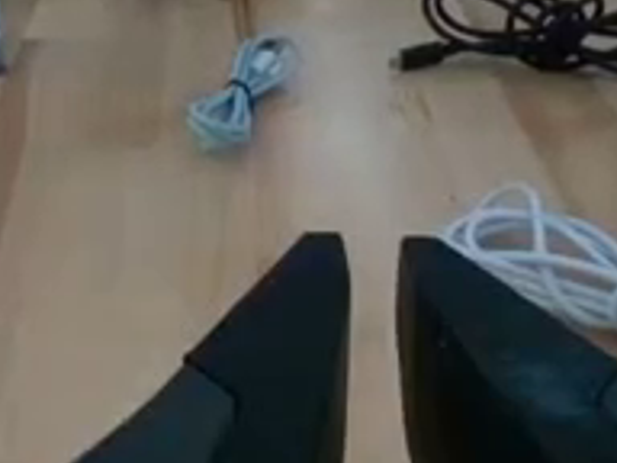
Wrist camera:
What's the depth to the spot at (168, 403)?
7.1 cm
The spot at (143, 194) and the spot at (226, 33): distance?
19.7 cm
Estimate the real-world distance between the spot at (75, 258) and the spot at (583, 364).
38.5 cm
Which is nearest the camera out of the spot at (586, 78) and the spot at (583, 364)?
the spot at (583, 364)
